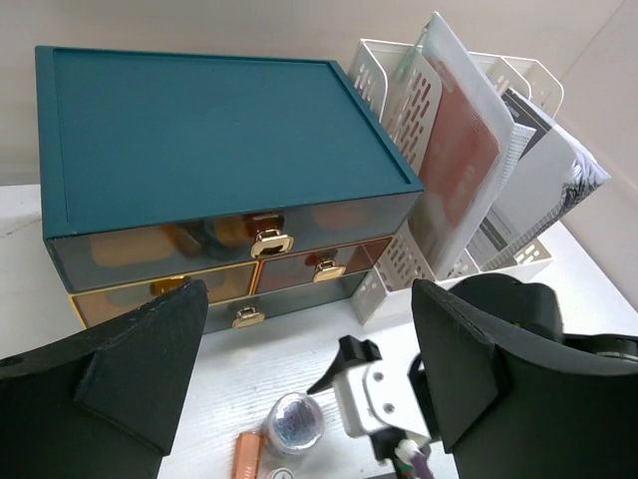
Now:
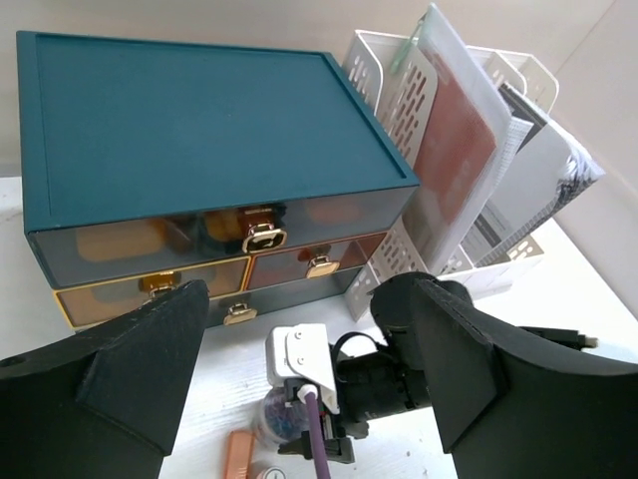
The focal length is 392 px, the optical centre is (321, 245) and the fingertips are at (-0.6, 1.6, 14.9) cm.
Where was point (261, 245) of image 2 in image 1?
[269, 250]
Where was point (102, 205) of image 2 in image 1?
[115, 212]
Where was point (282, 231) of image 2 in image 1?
[289, 236]
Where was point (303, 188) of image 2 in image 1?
[309, 194]
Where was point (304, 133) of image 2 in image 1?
[310, 140]
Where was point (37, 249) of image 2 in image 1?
[54, 255]
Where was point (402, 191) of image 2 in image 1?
[407, 196]
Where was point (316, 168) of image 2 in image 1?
[322, 174]
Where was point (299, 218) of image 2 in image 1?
[306, 223]
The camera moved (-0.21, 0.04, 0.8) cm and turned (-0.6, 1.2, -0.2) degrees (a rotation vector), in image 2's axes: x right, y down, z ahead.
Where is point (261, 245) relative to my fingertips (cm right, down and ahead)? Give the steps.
In image 1: (269, 250)
Lens distortion: small
Corrected for the turn = (269, 250) rotated by (0.6, -1.2, 0.2) degrees = (261, 246)
Disparity in y = 246 - 245 = 1 px, too small to triangulate
Depth ~ 34.4 cm
Right of the camera = (x - centre x) * depth / focal length = (261 - 321) * 34.4 / 392 = -5.3 cm
Down from the camera = (y - centre y) * depth / focal length = (245 - 245) * 34.4 / 392 = 0.0 cm
Offset = (right, down, depth) - fingertips = (-5.3, 0.0, 34.4) - (-0.6, 1.6, 14.9) = (-4.7, -1.6, 19.5) cm
Between the fingers? no
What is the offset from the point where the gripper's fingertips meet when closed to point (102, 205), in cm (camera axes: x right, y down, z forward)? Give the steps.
In image 1: (115, 212)
Lens distortion: small
Corrected for the turn = (115, 212) rotated by (0.6, -1.2, 0.2) degrees = (104, 207)
Disparity in x = 104 - 102 = 2 px, too small to triangulate
Depth ~ 26.8 cm
Right of the camera ~ -15.2 cm
Down from the camera ~ -2.8 cm
Offset = (right, down, depth) - fingertips = (-15.2, -2.8, 26.8) - (-0.6, 1.6, 14.9) = (-14.6, -4.4, 11.9) cm
Between the fingers? no
